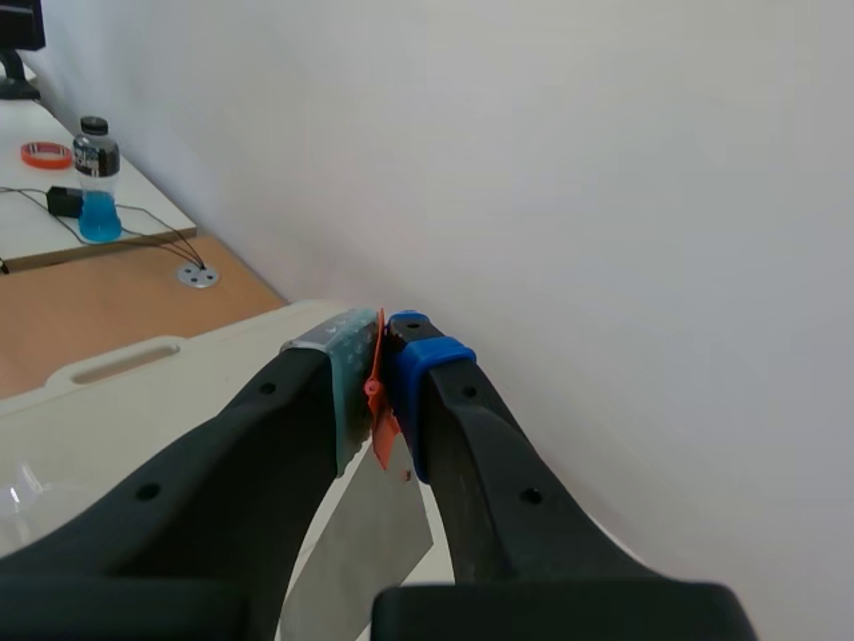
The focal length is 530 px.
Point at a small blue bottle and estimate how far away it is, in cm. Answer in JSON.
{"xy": [96, 150], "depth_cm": 86.6}
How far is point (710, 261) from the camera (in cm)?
53.5
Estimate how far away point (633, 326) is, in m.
0.61
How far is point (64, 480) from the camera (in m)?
0.41
